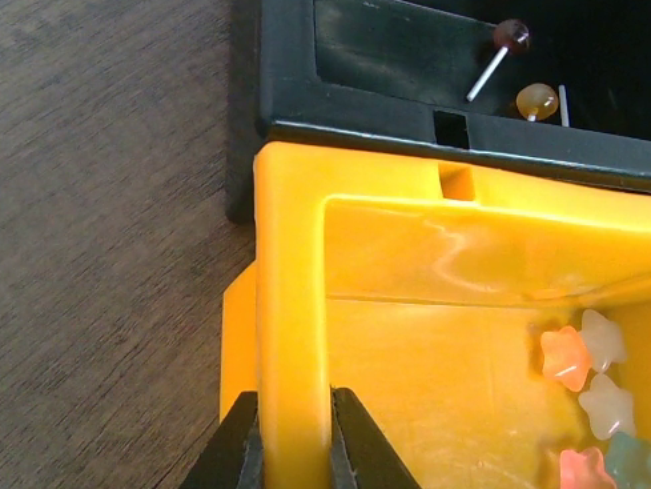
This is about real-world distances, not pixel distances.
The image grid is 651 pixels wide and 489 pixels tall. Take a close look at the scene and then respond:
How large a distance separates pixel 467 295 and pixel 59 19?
0.506ft

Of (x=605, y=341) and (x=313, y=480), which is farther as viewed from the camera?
(x=605, y=341)

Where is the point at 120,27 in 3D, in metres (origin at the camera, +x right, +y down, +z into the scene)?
(-0.066, -0.070, 0.161)

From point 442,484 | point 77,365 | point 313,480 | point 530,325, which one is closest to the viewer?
point 313,480

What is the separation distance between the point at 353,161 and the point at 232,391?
76 millimetres

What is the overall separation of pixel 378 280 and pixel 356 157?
6.1 centimetres

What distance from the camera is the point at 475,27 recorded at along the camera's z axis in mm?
223

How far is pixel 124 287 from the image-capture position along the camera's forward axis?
0.462 feet

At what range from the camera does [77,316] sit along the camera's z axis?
0.134 meters

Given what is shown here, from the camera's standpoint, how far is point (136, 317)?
0.140 m

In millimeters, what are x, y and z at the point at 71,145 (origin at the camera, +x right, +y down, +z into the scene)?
(-74, -28, 145)

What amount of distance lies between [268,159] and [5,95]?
106 millimetres

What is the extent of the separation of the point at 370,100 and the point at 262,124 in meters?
0.021

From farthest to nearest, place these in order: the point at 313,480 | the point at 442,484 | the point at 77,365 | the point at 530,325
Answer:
the point at 530,325
the point at 442,484
the point at 77,365
the point at 313,480

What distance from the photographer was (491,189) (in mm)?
98

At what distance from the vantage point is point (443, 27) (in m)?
0.216

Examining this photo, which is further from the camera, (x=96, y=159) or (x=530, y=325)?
(x=530, y=325)

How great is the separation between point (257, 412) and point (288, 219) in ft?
0.099

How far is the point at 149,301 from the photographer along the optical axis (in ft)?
0.468

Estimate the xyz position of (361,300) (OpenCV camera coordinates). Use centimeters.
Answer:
(1.1, 1.7, 16.0)

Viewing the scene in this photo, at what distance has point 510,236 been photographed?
0.111m

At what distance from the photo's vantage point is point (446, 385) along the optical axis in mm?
166

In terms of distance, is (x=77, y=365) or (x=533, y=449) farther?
(x=533, y=449)
